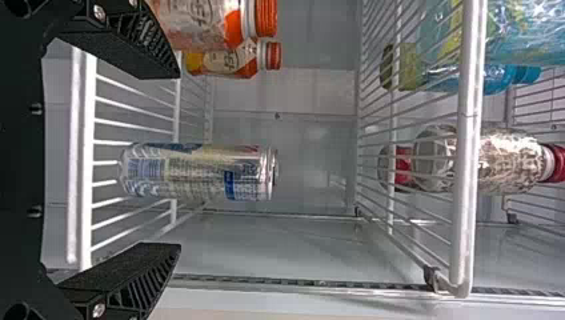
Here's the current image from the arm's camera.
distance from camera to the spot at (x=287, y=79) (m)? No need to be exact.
around 0.54 metres
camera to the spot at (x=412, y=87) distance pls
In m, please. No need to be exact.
around 0.39 metres
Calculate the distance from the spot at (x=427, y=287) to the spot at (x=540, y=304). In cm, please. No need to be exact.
around 9 centimetres
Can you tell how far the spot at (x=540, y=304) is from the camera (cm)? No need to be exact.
around 24 centimetres
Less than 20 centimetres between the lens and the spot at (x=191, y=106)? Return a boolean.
false
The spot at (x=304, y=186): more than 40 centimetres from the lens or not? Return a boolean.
true
